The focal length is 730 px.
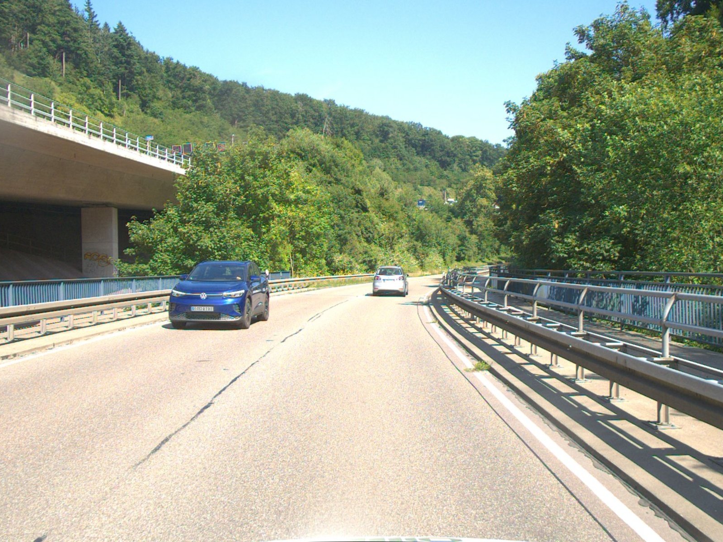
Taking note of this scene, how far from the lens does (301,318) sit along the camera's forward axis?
807 inches

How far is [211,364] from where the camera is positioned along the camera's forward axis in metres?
11.1

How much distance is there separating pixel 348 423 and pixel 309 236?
173 ft

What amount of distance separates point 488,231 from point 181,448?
22.8m

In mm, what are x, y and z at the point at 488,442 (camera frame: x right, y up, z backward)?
(1099, -1421, -6338)

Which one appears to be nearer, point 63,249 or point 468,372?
point 468,372

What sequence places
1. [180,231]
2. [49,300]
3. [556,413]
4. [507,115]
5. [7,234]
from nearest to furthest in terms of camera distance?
[556,413] → [49,300] → [507,115] → [180,231] → [7,234]

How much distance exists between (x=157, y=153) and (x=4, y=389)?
1970 inches

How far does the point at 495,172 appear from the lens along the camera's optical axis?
25.3 m

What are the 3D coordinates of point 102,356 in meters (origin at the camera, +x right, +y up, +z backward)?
(-4.18, -1.31, -11.81)

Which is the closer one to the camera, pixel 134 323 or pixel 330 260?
pixel 134 323

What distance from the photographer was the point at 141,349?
12.8 metres

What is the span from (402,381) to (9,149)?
38254 millimetres

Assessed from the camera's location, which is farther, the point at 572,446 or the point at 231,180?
the point at 231,180

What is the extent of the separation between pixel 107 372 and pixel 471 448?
5832mm

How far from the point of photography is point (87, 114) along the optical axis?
1669 inches

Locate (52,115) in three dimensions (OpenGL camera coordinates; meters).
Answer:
(-15.91, 7.64, -37.57)

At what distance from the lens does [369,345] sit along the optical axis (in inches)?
547

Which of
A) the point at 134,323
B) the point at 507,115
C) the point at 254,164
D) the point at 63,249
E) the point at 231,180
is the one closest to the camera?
the point at 134,323

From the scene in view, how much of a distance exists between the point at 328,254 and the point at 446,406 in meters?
69.2

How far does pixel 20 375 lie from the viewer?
9.80 metres

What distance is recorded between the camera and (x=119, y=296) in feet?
59.0

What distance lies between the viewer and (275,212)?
4505cm
